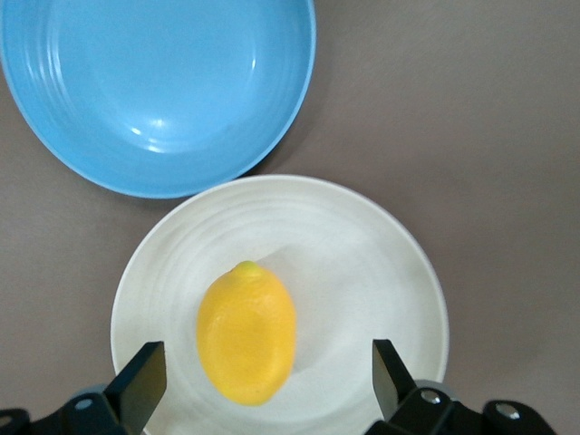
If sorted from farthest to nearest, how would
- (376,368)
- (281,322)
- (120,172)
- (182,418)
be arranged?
1. (182,418)
2. (120,172)
3. (281,322)
4. (376,368)

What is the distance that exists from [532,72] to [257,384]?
0.901ft

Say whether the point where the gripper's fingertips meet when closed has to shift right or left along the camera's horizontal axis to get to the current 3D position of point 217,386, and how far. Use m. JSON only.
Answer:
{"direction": "left", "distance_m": 0.031}

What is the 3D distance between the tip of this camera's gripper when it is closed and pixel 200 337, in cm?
6.0

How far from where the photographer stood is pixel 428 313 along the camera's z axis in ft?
0.763

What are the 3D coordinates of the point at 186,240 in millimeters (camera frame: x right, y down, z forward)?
(-72, 15, 237)

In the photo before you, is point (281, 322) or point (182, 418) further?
point (182, 418)

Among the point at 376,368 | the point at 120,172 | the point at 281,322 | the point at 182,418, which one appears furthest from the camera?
the point at 182,418

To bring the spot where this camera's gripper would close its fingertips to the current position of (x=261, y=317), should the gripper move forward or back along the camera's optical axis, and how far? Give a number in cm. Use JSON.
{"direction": "forward", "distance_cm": 3.9}

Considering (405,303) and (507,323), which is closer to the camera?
(405,303)

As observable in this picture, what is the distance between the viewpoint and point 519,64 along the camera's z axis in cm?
24.2

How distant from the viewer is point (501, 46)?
0.241m

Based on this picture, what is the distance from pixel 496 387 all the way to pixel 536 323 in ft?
0.189

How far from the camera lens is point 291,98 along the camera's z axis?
22.6cm

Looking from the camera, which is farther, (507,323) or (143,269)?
(507,323)

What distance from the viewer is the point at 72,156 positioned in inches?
8.76

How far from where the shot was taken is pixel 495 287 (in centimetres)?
26.0

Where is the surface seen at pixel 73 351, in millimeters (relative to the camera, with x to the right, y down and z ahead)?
(-169, 102, 268)

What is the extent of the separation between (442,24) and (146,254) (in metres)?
0.253

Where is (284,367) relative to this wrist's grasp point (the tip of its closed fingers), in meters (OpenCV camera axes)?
(0.006, 0.027, 0.040)

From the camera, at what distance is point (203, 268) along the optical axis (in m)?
0.248

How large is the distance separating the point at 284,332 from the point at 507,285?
6.85 inches

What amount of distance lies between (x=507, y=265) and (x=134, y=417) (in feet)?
0.841

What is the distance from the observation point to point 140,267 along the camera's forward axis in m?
0.228

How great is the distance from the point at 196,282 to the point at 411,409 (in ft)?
0.598

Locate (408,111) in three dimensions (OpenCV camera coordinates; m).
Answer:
(0.082, -0.076, 0.248)

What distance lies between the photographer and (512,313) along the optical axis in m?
0.261
